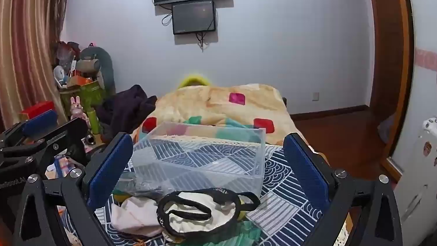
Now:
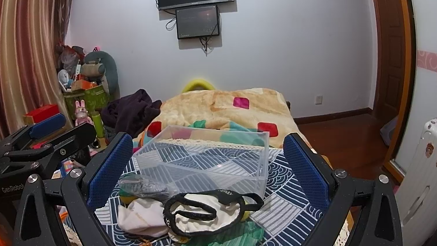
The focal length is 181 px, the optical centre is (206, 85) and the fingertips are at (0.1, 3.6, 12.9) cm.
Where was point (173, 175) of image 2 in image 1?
[168, 173]
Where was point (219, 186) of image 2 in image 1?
[215, 185]
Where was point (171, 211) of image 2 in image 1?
[165, 210]
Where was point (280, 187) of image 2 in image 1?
[276, 185]
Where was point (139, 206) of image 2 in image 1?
[133, 205]
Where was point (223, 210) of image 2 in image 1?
[219, 210]
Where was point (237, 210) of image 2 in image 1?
[232, 209]
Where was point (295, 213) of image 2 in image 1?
[292, 212]
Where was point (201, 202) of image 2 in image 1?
[195, 201]
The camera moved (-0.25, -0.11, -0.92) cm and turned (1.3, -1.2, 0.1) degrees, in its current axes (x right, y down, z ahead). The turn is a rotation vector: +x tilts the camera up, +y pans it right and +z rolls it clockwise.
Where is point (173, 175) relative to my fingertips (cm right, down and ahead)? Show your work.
Match in image 1: (168, 173)
Lens distortion: too large to triangulate
Depth by eye ≈ 29.2 cm
Right of the camera ≈ -6.0 cm
Down from the camera ≈ 16.2 cm
From the fingertips = (right, down, depth) - fingertips = (-6.0, 16.2, 29.2) - (0.1, 3.6, 12.9) = (-6.1, 12.6, 16.3) cm
Between the fingers? no
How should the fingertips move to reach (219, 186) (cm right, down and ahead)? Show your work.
Match in image 1: (215, 185)
Lens distortion: too large to triangulate
Depth by eye ≈ 26.6 cm
Right of the camera ≈ 2.2 cm
Down from the camera ≈ 16.8 cm
From the fingertips = (right, down, depth) - fingertips = (2.2, 16.8, 26.6) - (0.1, 3.6, 12.9) = (2.1, 13.2, 13.7) cm
Between the fingers? no
